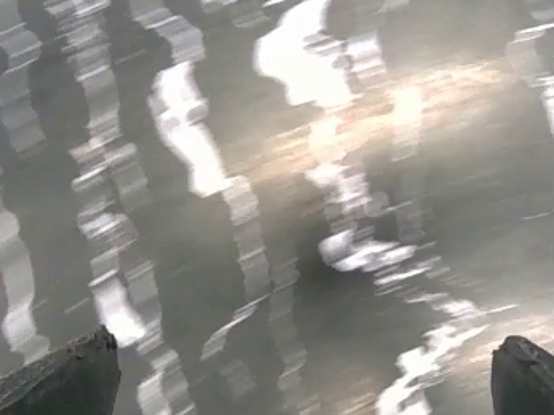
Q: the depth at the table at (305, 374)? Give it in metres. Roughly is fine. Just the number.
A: 0.29
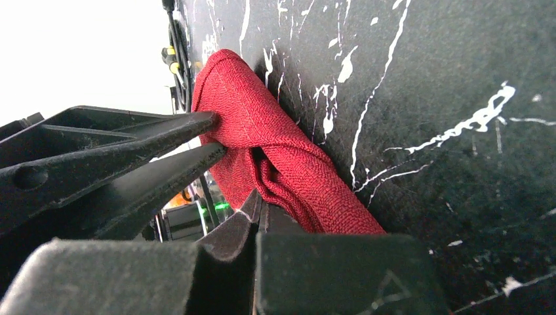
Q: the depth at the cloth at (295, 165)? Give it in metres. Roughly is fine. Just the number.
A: 0.11
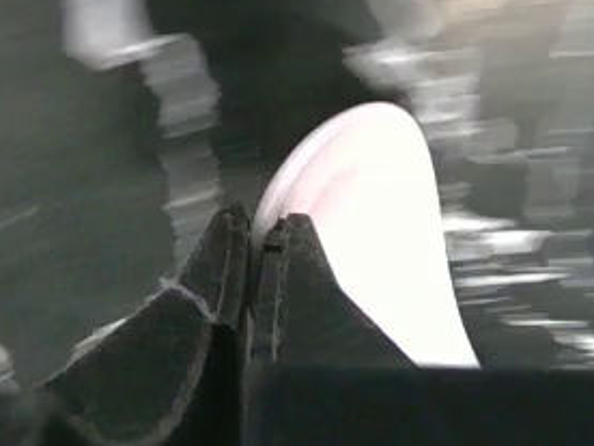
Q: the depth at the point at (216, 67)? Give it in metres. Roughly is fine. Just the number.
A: 0.16
